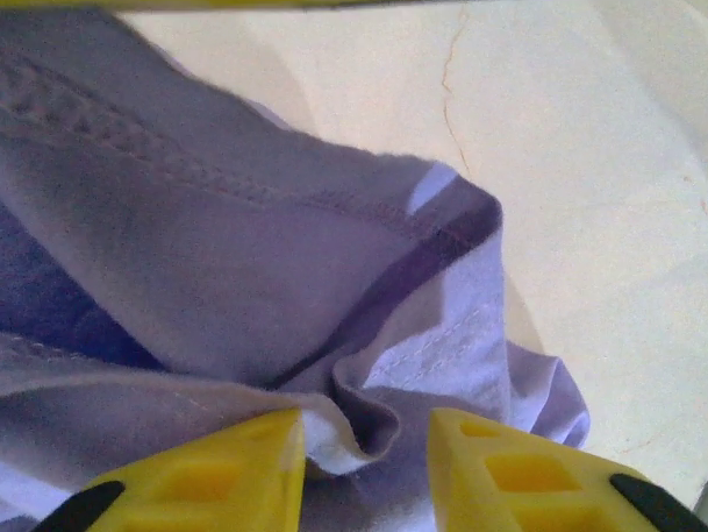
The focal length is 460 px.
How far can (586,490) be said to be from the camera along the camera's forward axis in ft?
0.199

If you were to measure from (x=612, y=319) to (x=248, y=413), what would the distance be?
26.7 cm

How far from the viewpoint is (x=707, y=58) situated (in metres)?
0.391

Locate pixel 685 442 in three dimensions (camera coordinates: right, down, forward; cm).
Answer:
(19.2, 10.2, 26.1)

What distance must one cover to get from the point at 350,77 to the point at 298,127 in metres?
0.059

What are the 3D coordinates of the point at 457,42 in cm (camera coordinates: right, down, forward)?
(8.0, -17.3, 34.9)

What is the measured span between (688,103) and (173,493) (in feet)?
1.495

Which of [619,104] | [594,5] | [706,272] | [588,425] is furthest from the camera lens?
[594,5]

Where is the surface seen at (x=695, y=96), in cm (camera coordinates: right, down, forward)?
(28.4, -14.1, 37.1)

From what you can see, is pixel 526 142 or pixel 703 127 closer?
pixel 526 142

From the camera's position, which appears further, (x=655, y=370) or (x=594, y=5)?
(x=594, y=5)

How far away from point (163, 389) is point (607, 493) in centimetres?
7.4

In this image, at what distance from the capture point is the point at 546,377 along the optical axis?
233 mm

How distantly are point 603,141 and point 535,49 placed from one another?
94 millimetres

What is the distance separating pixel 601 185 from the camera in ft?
1.051

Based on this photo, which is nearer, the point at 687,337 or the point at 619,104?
the point at 687,337

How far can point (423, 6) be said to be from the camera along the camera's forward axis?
1.175ft

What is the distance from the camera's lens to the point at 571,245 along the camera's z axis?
0.978ft

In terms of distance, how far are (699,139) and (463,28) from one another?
0.675ft

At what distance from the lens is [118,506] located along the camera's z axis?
0.060m

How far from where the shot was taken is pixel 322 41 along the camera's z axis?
1.075 ft

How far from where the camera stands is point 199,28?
31.4cm

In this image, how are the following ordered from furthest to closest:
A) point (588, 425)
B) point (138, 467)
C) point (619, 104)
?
point (619, 104)
point (588, 425)
point (138, 467)
